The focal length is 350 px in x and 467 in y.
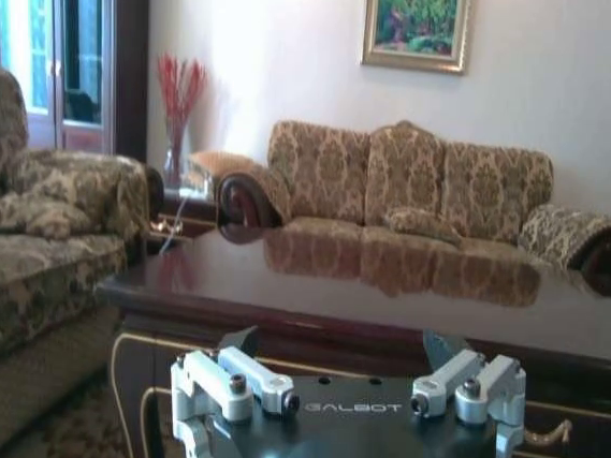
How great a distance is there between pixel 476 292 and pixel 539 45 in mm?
2301

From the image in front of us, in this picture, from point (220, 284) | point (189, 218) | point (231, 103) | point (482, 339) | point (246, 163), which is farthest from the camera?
point (231, 103)

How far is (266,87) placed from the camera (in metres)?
2.88

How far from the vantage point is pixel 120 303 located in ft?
2.73

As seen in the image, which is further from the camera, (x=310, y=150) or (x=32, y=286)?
(x=310, y=150)

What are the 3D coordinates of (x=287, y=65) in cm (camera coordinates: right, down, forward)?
(-14.5, -99.7, 283.7)

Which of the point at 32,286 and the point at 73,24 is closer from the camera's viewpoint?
the point at 32,286

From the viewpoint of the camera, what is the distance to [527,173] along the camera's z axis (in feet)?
7.70

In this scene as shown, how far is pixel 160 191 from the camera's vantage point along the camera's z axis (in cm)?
177.8

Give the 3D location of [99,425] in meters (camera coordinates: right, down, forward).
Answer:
(-0.727, 0.521, 1.280)

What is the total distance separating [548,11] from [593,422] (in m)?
2.65

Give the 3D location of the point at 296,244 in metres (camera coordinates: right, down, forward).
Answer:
(-0.033, 0.043, 1.411)

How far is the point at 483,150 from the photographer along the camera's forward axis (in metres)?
2.42

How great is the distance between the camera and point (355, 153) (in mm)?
2544

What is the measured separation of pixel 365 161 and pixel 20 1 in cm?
268.3

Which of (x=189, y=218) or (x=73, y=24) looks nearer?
(x=189, y=218)

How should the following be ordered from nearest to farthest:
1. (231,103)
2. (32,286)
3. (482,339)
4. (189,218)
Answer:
(482,339) < (32,286) < (189,218) < (231,103)

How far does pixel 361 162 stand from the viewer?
8.330 feet

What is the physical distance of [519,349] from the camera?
29.02 inches

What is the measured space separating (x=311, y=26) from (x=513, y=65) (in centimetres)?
159.0

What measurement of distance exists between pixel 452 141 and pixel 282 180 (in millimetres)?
1371

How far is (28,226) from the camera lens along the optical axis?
1294 millimetres

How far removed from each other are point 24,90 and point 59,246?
211.7 centimetres
